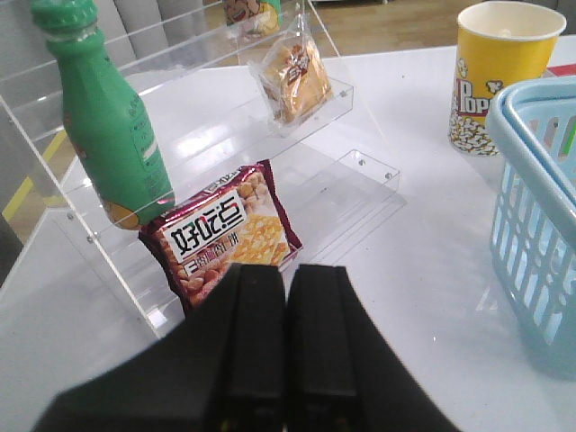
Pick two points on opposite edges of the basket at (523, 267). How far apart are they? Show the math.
Actual size ≈ 25.0 cm
Edges: (531, 80), (531, 358)
Size in pixels = 358 − 80 = 278 px
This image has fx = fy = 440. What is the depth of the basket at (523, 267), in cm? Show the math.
Distance = focal length × actual size / size in pixels = 440 × 25.0 / 278 = 39.6 cm
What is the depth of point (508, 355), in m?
0.403
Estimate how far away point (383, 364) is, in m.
0.079
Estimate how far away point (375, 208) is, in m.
0.560
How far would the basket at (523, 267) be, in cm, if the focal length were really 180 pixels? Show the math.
Distance = focal length × actual size / size in pixels = 180 × 25.0 / 278 = 16.2 cm
